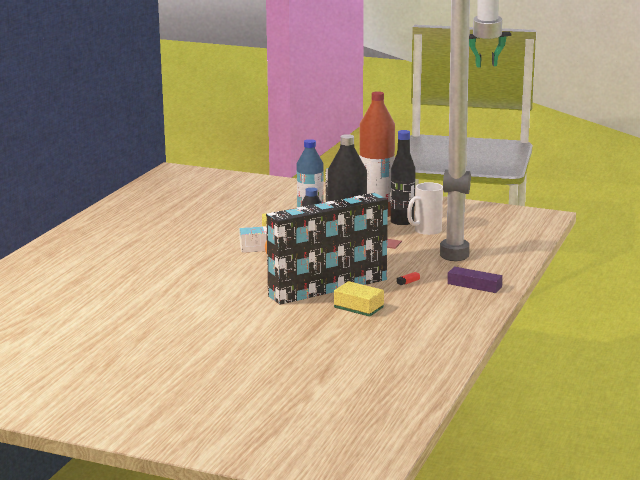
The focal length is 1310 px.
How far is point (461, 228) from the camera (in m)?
3.01
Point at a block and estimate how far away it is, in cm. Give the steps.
Pixel: (475, 279)
Opposite edges: (448, 274), (501, 284)
Span in the image = √((501 - 448)² + (284 - 274)²) = 54 px
Actual span ≈ 11.9 cm
Distance = focal length × actual span / span in the image = 1310 × 11.9 / 54 = 288.7 cm
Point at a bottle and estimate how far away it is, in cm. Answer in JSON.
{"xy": [378, 147], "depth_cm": 322.5}
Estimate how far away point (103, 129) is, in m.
3.40
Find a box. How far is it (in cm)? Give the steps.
Pixel: (326, 247)
Opposite edges: (267, 260), (386, 237)
Span in the image = √((386 - 267)² + (260 - 237)²) = 121 px
Actual span ≈ 27.6 cm
Distance = focal length × actual span / span in the image = 1310 × 27.6 / 121 = 298.8 cm
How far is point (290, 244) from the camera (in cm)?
275.9
